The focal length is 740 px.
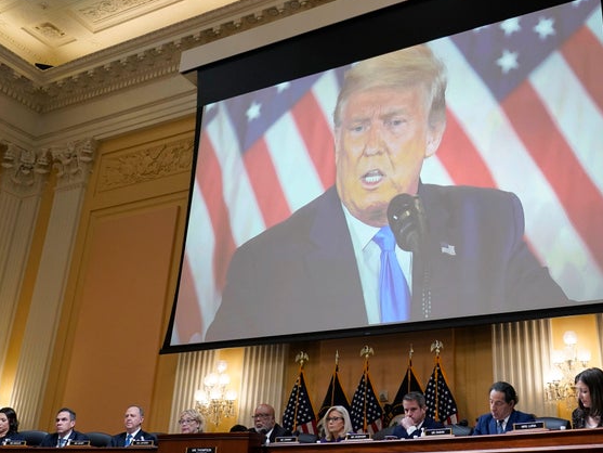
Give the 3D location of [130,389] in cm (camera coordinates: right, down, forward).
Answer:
(-189, 180, 822)

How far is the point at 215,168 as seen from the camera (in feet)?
27.0

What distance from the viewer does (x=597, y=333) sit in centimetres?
581

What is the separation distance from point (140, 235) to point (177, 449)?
4.78 meters

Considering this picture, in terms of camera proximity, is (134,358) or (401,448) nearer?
(401,448)

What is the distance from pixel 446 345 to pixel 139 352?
3660mm

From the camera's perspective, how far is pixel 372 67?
749 centimetres

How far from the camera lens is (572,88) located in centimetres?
629

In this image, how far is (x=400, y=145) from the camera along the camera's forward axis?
7011 millimetres

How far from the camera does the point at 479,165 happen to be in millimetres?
6485

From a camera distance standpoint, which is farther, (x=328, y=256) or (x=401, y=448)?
(x=328, y=256)

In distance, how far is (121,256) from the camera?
909 cm

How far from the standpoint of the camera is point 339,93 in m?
7.62

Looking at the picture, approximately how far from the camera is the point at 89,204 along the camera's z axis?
9.84m

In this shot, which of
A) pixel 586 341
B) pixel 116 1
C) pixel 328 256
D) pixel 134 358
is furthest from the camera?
pixel 116 1

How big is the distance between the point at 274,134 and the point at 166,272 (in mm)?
2065

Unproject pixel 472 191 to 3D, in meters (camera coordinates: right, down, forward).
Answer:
(1.50, -0.31, 6.44)

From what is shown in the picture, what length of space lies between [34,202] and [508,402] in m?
7.69

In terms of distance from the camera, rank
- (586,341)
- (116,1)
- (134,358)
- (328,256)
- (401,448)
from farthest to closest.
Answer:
1. (116,1)
2. (134,358)
3. (328,256)
4. (586,341)
5. (401,448)

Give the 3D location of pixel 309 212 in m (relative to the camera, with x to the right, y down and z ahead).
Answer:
(0.08, -0.13, 7.36)

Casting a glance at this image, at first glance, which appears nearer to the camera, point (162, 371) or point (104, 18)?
point (162, 371)

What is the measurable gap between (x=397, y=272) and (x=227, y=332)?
1896 millimetres

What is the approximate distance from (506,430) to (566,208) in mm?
2132
